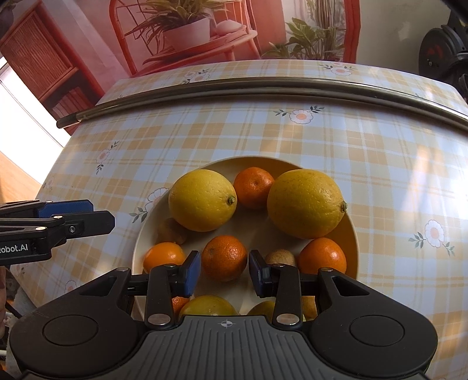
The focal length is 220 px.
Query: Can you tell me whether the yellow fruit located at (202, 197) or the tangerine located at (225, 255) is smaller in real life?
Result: the tangerine
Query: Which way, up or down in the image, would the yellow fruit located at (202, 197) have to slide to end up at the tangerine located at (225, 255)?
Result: down
